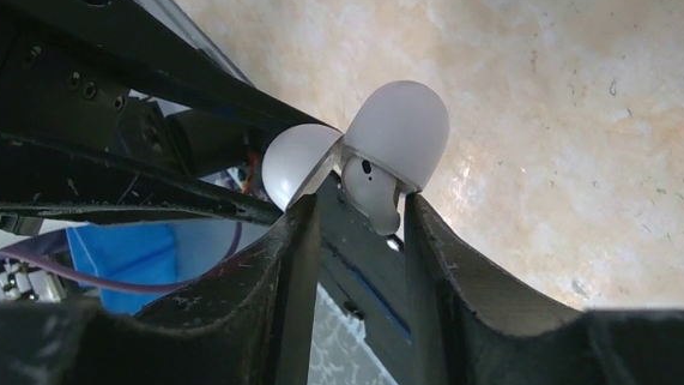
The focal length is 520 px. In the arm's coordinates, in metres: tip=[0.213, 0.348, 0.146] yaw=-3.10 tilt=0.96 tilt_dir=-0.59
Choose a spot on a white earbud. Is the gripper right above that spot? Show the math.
White earbud: pixel (369, 184)
Where the gripper would land: (586, 109)
Gap right in the picture: about 0.016 m (measured in the arm's xy plane; from this camera angle, the point appears left of the landing spot)
Gap up in the picture: about 0.015 m (measured in the arm's xy plane; from this camera angle, the point appears below the landing spot)
Picture right, in the arm's axes = (cos(yaw), sin(yaw)) = (cos(-3.10), sin(-3.10)) = (-0.999, -0.042)
Picture up, in the arm's axes = (-sin(yaw), cos(yaw)) = (0.042, -0.999)
Move = gap right * picture right + gap up * picture up = 0.016 * (-0.999, -0.042) + 0.015 * (0.042, -0.999) = (-0.015, -0.016) m
New position = tip + move = (0.213, 0.348) + (-0.015, -0.016) = (0.198, 0.332) m
Distance to move = sqrt((-0.015)^2 + (-0.016)^2) = 0.022 m
Lined up (within 0.02 m)? 0.022 >= 0.02, so no
